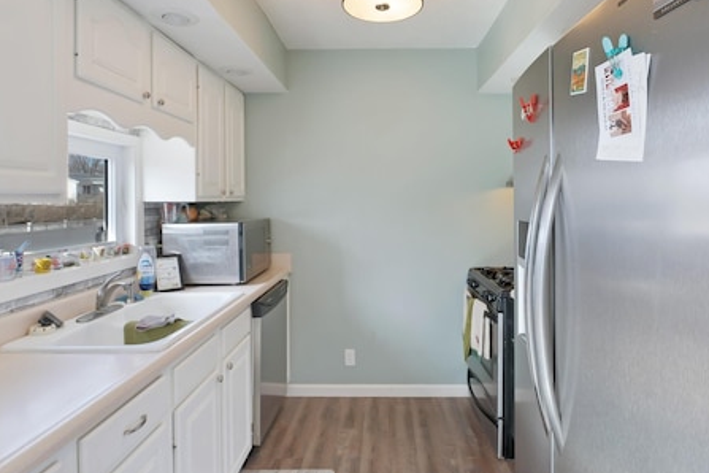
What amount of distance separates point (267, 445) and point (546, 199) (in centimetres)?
223

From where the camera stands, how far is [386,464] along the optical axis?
93.3 inches

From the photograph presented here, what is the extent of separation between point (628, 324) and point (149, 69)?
6.60ft

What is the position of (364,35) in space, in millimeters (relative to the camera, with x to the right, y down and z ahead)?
(72, -1384, 2739)

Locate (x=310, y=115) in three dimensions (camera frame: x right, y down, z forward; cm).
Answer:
(-32, -92, 307)

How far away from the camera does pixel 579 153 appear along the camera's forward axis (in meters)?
0.96

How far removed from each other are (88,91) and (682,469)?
1.89m

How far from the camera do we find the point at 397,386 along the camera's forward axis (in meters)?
3.18

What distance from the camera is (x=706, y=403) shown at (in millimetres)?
661

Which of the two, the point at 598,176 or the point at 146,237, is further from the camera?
the point at 146,237

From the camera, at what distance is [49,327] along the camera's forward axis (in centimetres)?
164

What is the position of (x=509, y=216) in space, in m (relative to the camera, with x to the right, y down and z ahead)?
(1.17, -0.16, 3.04)

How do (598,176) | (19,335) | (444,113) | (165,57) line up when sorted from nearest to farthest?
(598,176) < (19,335) < (165,57) < (444,113)

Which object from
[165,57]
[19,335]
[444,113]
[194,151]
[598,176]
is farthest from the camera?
[444,113]

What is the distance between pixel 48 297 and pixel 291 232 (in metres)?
1.62

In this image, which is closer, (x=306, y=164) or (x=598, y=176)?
(x=598, y=176)

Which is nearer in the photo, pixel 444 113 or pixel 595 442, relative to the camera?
pixel 595 442

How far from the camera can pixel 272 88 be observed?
293cm

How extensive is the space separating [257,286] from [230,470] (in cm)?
89

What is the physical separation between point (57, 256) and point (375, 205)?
74.9 inches

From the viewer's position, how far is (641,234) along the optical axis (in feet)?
2.55

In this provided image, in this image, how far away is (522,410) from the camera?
1.47m

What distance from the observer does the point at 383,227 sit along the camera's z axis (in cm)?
311
